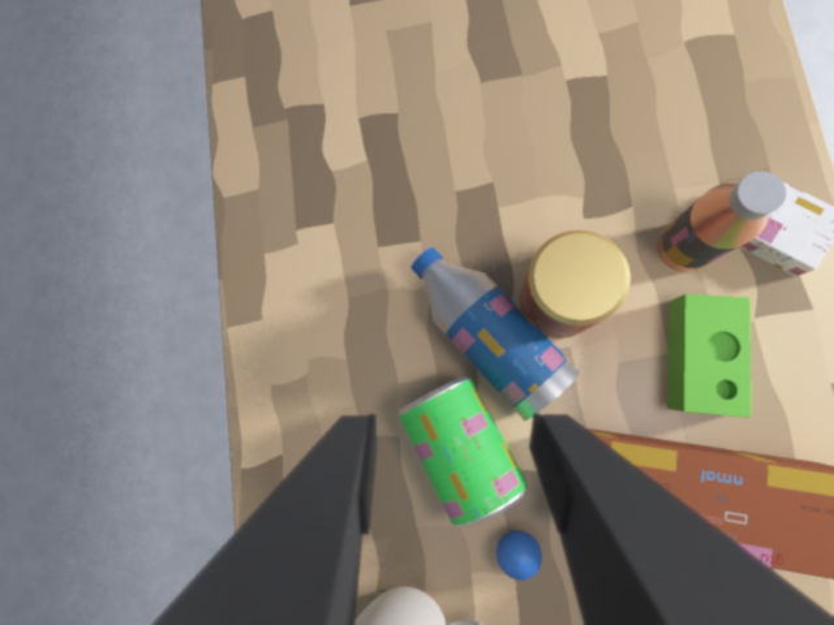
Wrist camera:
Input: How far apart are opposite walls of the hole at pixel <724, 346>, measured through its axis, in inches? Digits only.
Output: 1.0
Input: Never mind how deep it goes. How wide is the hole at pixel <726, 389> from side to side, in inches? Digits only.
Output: 0.7
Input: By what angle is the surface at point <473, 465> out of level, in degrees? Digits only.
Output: 10
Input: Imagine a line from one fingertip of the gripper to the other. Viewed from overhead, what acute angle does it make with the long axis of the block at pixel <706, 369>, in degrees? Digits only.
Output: 85
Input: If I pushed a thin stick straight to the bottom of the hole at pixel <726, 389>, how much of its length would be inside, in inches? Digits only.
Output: 0.5
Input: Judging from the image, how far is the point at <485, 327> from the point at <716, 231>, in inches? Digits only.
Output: 7.4
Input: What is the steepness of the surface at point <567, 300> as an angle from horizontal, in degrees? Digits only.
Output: 0
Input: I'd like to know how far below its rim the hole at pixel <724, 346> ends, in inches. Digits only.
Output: 0.3
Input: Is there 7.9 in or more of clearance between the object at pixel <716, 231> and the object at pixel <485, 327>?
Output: no
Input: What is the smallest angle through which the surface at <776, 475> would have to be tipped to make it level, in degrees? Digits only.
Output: 0
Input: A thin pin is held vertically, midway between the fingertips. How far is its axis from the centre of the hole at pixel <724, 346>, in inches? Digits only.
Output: 8.2
